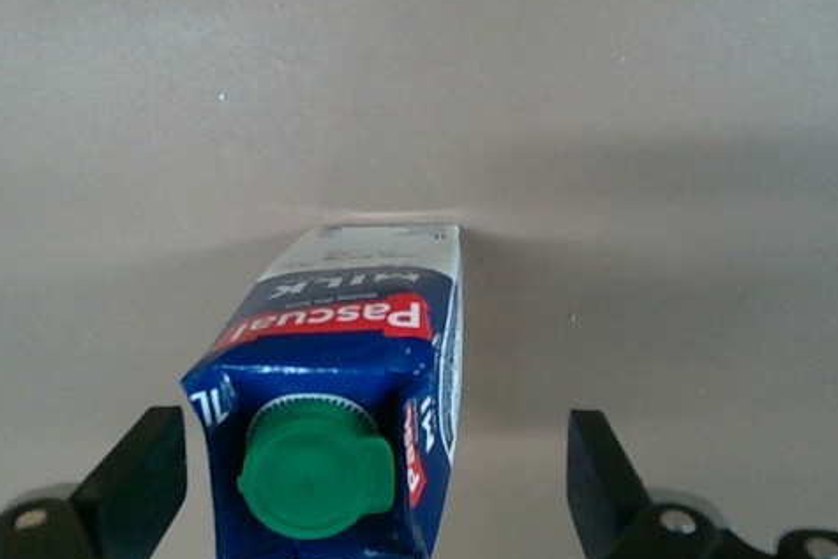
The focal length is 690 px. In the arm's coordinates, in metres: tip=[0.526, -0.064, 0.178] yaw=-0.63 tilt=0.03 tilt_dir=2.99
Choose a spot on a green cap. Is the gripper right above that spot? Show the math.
Green cap: at (316, 473)
Going straight down, the gripper lands at: (375, 452)
Error right in the picture: about -0.012 m
Error up in the picture: about 0.000 m
Picture right, in the arm's axes = (cos(yaw), sin(yaw)) = (cos(-0.63), sin(-0.63)) = (0.808, -0.589)
Picture up, in the arm's axes = (-sin(yaw), cos(yaw)) = (0.589, 0.808)
Move = error right * picture right + error up * picture up = -0.012 * (0.808, -0.589) + 0.000 * (0.589, 0.808) = (-0.010, 0.007) m
New position = tip + move = (0.526, -0.064) + (-0.010, 0.007) = (0.516, -0.057) m
Length of the move = sqrt((-0.010)^2 + 0.007^2) = 0.012 m
Lined up (within 0.02 m)? 0.012 < 0.02, so yes
